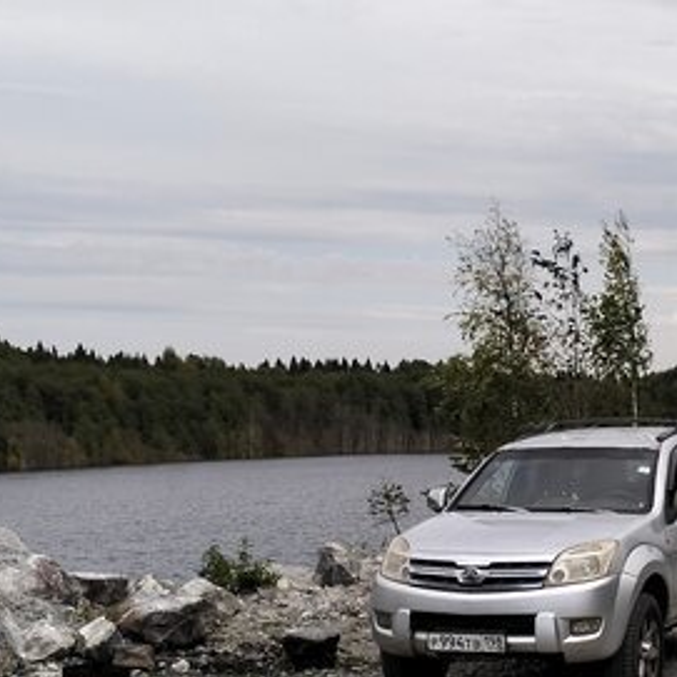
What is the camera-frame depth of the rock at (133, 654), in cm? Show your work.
Edges: (113, 655), (154, 656)
True size across the line of sight ≈ 33.2 cm
Size in pixels = sqrt((154 - 113)^2 + (656 - 655)^2) = 41 px
Focal length ≈ 1510 px
Depth = focal length * true size / size in pixels = 1510 * 33.2 / 41 = 1222.7 cm
